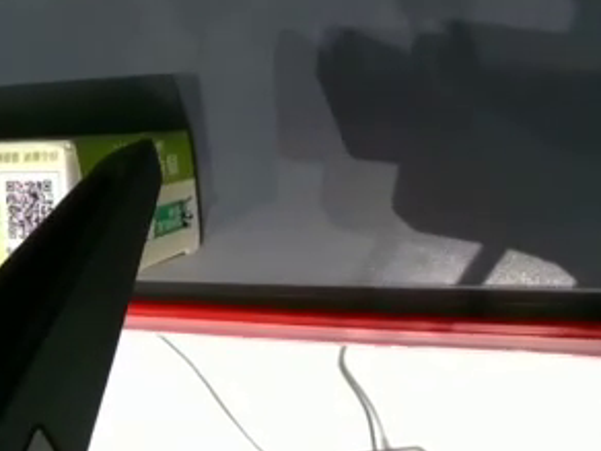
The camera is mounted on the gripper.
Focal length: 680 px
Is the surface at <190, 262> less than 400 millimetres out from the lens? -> yes
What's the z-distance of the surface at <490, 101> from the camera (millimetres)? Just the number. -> 165
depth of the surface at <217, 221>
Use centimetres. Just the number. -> 20.3
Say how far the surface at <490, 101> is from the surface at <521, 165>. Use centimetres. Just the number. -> 1.8
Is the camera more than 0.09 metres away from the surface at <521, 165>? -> yes
